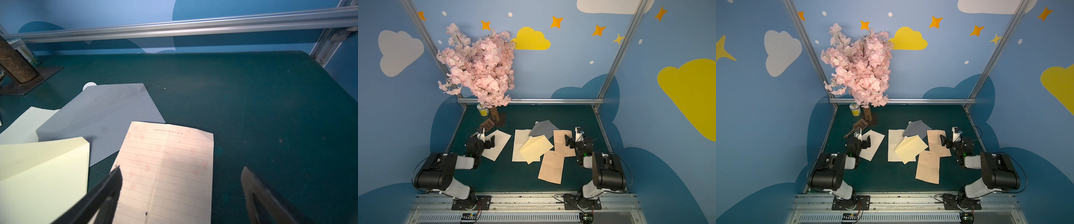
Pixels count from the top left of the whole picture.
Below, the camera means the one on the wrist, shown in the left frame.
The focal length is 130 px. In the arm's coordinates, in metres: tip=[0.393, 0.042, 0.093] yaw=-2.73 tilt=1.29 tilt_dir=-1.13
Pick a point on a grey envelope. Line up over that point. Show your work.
Grey envelope: at (100, 116)
Where the gripper would land: (186, 204)
Offset right in the image: about -0.178 m
Offset up in the image: about 0.145 m
Image right, in the arm's axes = (cos(yaw), sin(yaw)) = (cos(-2.73), sin(-2.73)) = (-0.916, -0.400)
Image up, in the arm's axes = (-sin(yaw), cos(yaw)) = (0.400, -0.916)
Move = offset right * image right + offset up * image up = -0.178 * (-0.916, -0.400) + 0.145 * (0.400, -0.916) = (0.221, -0.062) m
New position = tip + move = (0.393, 0.042) + (0.221, -0.062) = (0.614, -0.020) m
Length of the move = sqrt(0.221^2 + (-0.062)^2) = 0.230 m
Already lined up (within 0.02 m)? 0.230 >= 0.02, so no
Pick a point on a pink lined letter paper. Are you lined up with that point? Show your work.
Pink lined letter paper: at (166, 164)
Where the gripper would land: (186, 204)
Offset right in the image: about -0.028 m
Offset up in the image: about 0.045 m
Image right, in the arm's axes = (cos(yaw), sin(yaw)) = (cos(-2.73), sin(-2.73)) = (-0.916, -0.400)
Image up, in the arm's axes = (-sin(yaw), cos(yaw)) = (0.400, -0.916)
Move = offset right * image right + offset up * image up = -0.028 * (-0.916, -0.400) + 0.045 * (0.400, -0.916) = (0.044, -0.030) m
New position = tip + move = (0.393, 0.042) + (0.044, -0.030) = (0.437, 0.012) m
Length of the move = sqrt(0.044^2 + (-0.030)^2) = 0.053 m
Lined up (within 0.02 m)? 0.053 >= 0.02, so no
